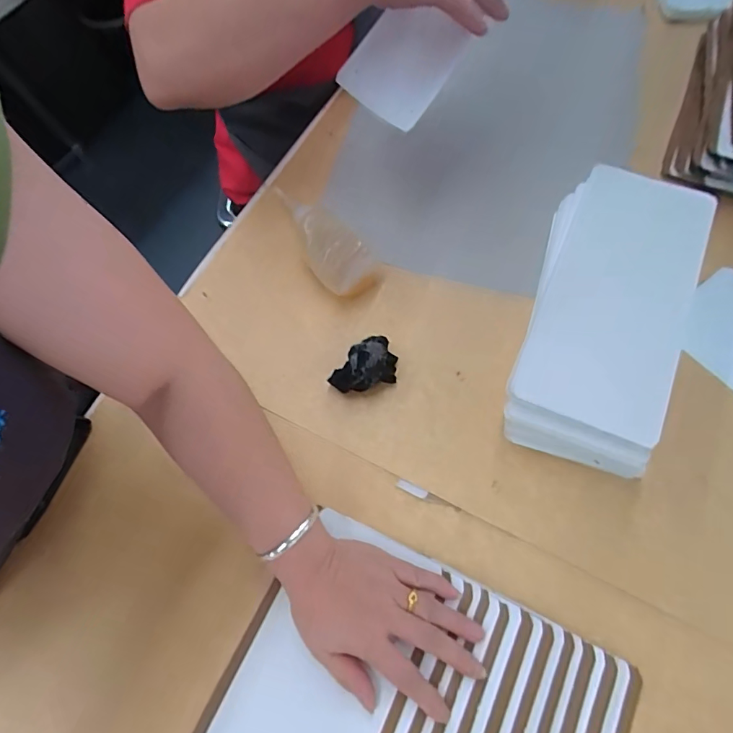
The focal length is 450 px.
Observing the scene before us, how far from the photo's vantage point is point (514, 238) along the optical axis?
1126 mm

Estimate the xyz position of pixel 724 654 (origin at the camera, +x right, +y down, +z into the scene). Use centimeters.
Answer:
(28.9, 23.2, 36.1)

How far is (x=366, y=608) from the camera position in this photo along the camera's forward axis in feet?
1.160

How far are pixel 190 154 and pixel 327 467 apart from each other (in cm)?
138.0

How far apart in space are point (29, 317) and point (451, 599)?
358mm

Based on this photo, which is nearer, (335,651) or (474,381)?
(335,651)

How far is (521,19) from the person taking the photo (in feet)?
1.645

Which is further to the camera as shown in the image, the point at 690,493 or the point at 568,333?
the point at 568,333

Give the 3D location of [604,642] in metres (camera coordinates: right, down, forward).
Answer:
(0.195, 0.226, 0.367)

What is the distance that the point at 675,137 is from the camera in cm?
55.7

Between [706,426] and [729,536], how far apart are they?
0.097 metres

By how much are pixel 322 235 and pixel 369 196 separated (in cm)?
66.7

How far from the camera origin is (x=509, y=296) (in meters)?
0.496

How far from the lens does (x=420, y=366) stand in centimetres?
47.5

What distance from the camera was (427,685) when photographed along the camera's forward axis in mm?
342

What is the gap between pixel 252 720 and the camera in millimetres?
363

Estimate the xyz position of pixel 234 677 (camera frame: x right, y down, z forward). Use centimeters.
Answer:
(-11.0, 26.1, 37.5)

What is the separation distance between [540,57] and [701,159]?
10.79 inches

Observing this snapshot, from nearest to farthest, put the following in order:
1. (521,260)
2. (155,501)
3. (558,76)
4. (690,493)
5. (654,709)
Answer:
(654,709) → (690,493) → (155,501) → (558,76) → (521,260)

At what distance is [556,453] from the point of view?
0.420 metres

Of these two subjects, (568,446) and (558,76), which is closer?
(568,446)

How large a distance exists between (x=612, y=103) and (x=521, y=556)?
32.81 inches

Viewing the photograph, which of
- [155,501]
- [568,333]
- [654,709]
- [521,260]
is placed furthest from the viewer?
[521,260]
